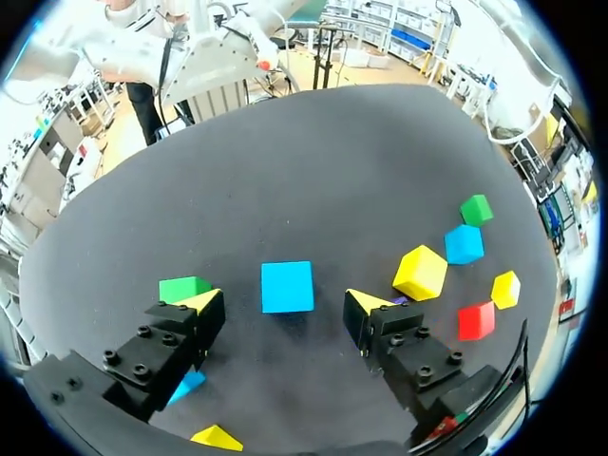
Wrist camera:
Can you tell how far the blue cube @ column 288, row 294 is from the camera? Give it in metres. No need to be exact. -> 0.11
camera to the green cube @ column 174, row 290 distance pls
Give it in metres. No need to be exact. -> 0.11
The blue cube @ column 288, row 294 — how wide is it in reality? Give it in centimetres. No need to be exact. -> 3
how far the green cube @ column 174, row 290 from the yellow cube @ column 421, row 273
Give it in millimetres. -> 166
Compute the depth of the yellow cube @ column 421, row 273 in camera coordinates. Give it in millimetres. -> 116
